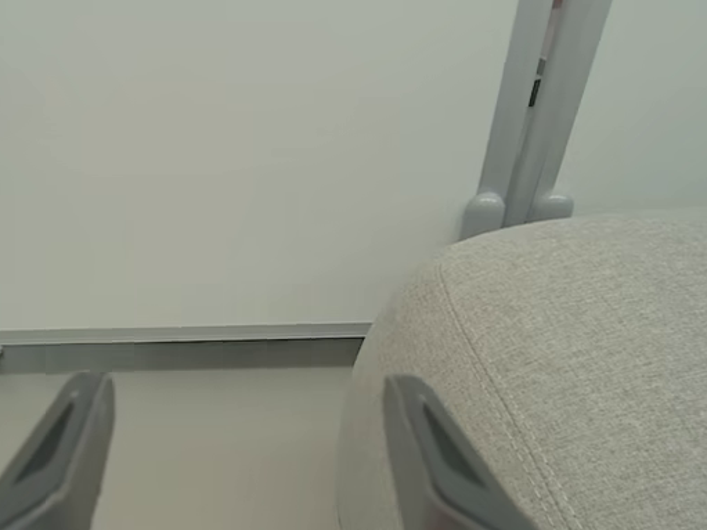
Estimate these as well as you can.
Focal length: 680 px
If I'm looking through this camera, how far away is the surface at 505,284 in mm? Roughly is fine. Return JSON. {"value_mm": 386}
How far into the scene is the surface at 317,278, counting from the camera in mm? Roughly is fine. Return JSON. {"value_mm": 739}
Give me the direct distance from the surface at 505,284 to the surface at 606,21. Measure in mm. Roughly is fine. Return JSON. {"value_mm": 372}
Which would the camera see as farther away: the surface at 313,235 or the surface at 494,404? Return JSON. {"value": "surface at 313,235"}
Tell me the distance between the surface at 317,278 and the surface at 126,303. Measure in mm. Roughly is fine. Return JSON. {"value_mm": 209}
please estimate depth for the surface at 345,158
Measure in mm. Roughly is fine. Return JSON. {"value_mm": 675}
